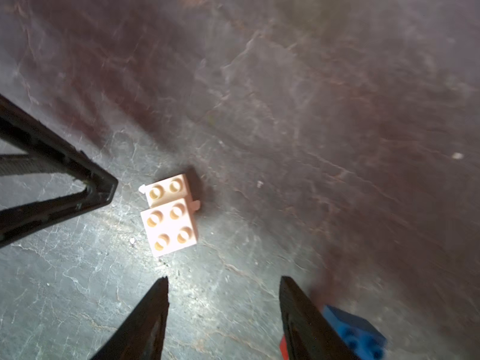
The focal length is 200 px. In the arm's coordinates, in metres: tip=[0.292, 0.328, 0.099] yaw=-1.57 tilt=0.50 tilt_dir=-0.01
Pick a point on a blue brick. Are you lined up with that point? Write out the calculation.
Blue brick: pixel (364, 339)
Going straight down, the gripper lands at: (222, 241)
Offset right in the picture ≈ 0.088 m
Offset up in the picture ≈ -0.041 m
Picture right, in the arm's axes = (cos(yaw), sin(yaw)) = (cos(-1.57), sin(-1.57)) = (0.001, -1.000)
Picture up, in the arm's axes = (-sin(yaw), cos(yaw)) = (1.000, 0.001)
Move = offset right × picture right + offset up × picture up = 0.088 × (0.001, -1.000) + (-0.041) × (1.000, 0.001) = (-0.041, -0.088) m
Target = tip + move = (0.292, 0.328) + (-0.041, -0.088) = (0.251, 0.240) m
Distance to move = √((-0.041)² + (-0.088)²) = 0.097 m
Lined up (within 0.02 m)? 0.097 ≥ 0.02, so no
